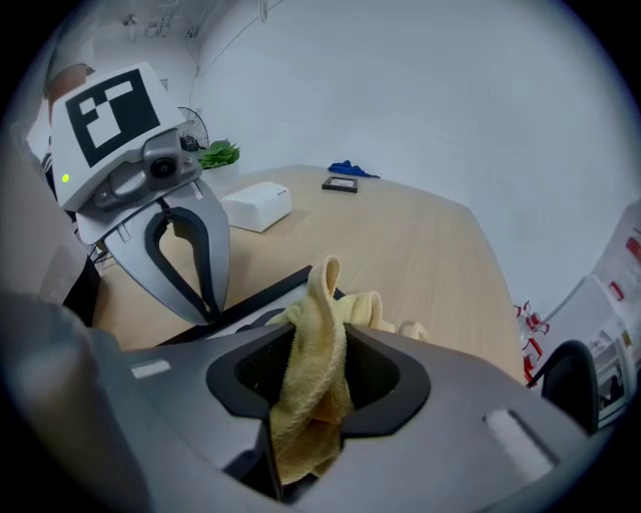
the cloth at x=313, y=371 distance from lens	3.2 inches
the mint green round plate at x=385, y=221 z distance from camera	no mint green round plate visible
